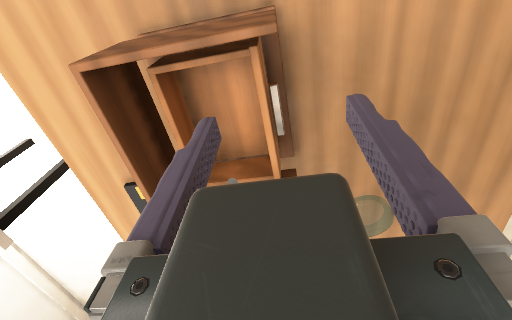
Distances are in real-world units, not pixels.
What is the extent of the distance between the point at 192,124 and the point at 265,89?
13.2 centimetres

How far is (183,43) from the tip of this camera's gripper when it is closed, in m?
0.106

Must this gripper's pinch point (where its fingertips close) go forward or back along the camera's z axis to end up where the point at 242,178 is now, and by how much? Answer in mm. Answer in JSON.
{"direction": "forward", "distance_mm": 190}

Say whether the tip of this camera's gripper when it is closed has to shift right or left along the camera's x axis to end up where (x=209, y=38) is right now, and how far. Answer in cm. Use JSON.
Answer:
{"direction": "left", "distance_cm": 5.2}

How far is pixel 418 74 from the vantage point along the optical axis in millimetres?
357

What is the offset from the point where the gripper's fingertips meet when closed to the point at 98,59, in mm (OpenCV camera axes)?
(-146, -57, 52)

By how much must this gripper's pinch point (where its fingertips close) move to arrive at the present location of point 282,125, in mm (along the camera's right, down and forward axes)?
(19, -18, 170)

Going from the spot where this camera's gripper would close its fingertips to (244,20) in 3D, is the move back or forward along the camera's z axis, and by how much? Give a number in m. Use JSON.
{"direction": "forward", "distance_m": 0.074}

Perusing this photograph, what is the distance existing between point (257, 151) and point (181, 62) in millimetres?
180

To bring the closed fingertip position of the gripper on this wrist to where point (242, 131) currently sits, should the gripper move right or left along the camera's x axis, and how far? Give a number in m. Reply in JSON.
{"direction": "left", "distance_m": 0.035}

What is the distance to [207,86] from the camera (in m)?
0.350

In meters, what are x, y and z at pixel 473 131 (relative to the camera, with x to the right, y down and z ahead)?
(0.334, -0.044, 0.401)

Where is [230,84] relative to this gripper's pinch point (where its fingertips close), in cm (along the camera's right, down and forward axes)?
(-4.9, -7.4, 18.1)

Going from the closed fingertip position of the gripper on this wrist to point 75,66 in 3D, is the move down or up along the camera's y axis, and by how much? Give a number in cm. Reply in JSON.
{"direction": "up", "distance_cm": 5.3}

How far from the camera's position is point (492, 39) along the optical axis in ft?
1.077

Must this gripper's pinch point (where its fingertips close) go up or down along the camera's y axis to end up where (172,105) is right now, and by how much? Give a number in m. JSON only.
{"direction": "up", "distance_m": 0.038}

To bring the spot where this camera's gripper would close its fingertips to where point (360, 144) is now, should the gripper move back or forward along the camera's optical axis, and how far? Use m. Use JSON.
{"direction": "back", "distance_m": 0.032}

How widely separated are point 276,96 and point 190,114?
133 millimetres

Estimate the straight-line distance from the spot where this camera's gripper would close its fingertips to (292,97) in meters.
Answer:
0.231

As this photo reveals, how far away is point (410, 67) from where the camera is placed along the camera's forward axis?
35.2 centimetres
